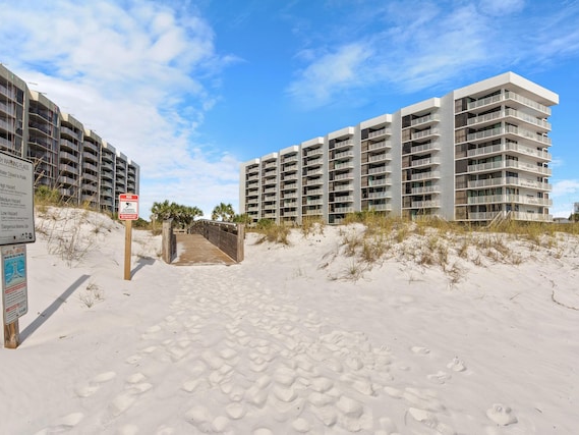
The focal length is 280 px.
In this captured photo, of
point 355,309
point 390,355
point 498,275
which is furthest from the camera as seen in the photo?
point 498,275

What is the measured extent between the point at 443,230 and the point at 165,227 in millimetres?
9420

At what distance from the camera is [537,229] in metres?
8.36

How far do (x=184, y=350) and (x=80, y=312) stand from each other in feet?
6.77

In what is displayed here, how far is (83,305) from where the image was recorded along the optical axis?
4.49m

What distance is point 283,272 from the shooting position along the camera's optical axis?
8.50 m

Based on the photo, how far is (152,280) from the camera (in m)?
7.04

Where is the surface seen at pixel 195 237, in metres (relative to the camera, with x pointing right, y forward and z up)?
(-7.07, 21.57, -1.54)

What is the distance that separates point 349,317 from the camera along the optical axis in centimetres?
465

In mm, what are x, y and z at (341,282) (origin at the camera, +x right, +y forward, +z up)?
(1229, 6708, -1537)

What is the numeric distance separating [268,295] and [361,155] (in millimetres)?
50124

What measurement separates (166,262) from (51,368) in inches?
297

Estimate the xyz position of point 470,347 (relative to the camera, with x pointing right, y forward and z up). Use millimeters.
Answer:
(2201, 3440, -1581)

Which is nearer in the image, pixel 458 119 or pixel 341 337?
pixel 341 337

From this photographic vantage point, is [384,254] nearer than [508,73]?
Yes

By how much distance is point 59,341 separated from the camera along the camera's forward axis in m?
3.34

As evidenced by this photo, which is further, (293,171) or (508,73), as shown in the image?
(293,171)

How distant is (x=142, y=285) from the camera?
6.43 meters

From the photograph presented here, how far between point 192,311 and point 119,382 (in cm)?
233

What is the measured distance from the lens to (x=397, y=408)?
233cm

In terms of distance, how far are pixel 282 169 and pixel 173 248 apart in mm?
60263

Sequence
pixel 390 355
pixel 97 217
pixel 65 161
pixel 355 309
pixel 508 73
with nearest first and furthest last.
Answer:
pixel 390 355 → pixel 355 309 → pixel 97 217 → pixel 508 73 → pixel 65 161

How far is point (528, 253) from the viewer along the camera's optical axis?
6899mm
